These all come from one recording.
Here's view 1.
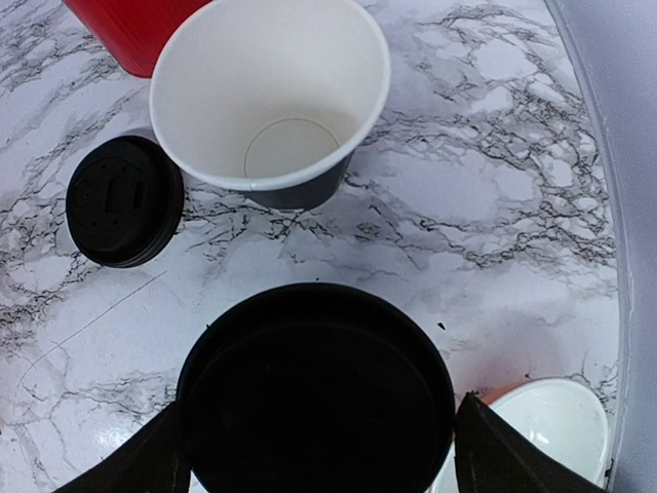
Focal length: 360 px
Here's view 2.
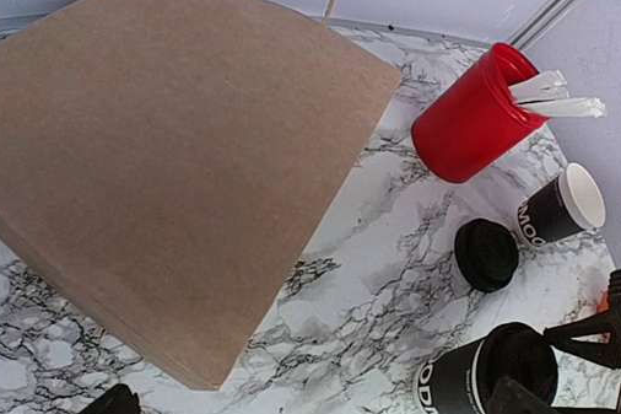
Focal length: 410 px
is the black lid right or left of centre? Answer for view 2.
right
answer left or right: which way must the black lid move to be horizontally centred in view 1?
right
